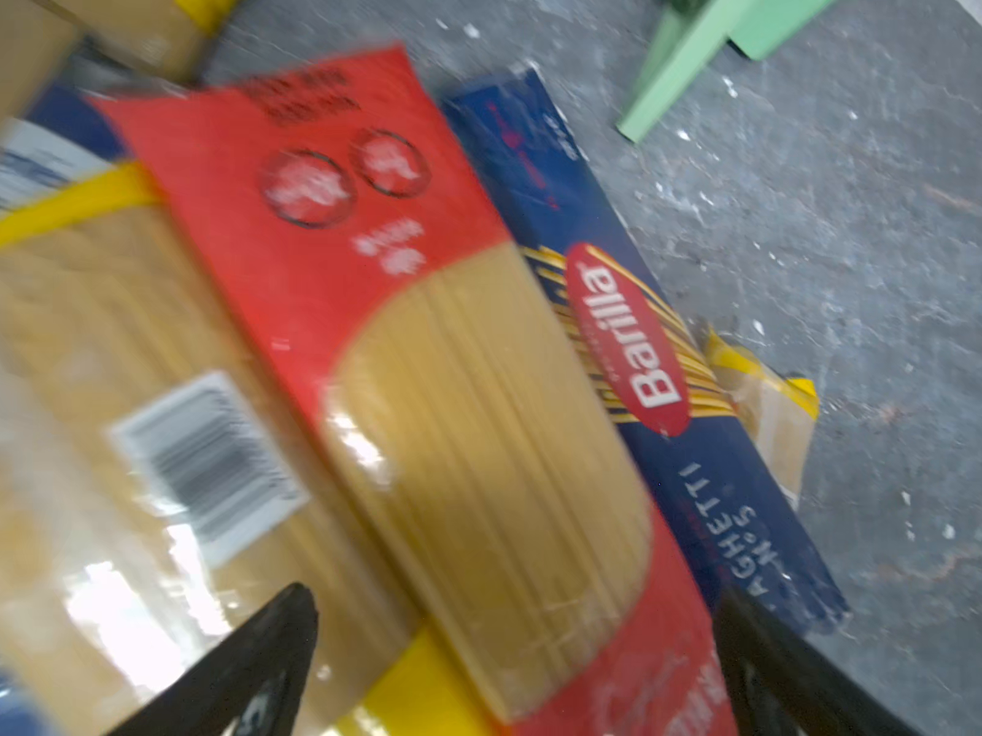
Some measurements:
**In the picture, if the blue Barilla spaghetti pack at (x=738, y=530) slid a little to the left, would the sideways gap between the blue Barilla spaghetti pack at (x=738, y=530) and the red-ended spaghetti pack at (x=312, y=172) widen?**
No.

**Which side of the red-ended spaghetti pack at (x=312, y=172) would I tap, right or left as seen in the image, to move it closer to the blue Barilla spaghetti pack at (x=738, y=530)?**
Left.

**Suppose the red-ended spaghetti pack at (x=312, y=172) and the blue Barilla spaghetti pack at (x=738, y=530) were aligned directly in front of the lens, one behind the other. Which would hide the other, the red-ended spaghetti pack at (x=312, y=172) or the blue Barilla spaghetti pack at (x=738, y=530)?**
The red-ended spaghetti pack.

